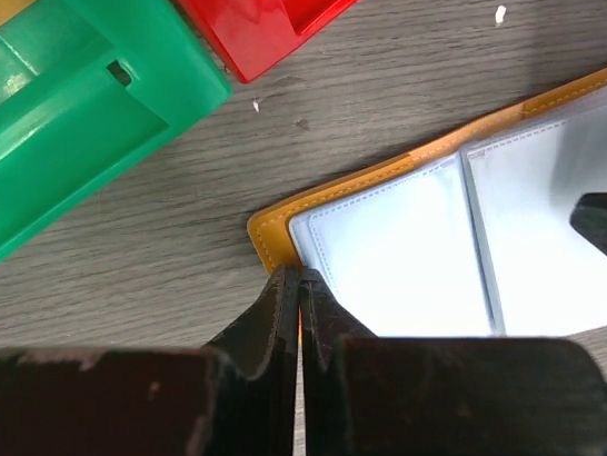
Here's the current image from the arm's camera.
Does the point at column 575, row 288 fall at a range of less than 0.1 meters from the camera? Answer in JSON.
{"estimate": false}

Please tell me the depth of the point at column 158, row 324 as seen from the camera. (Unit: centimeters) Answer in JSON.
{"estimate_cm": 15.2}

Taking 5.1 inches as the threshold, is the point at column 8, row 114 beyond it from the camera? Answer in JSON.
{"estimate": false}

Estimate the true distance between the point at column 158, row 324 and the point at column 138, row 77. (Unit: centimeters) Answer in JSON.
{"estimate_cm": 10.1}

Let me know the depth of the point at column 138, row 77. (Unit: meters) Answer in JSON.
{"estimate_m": 0.074}

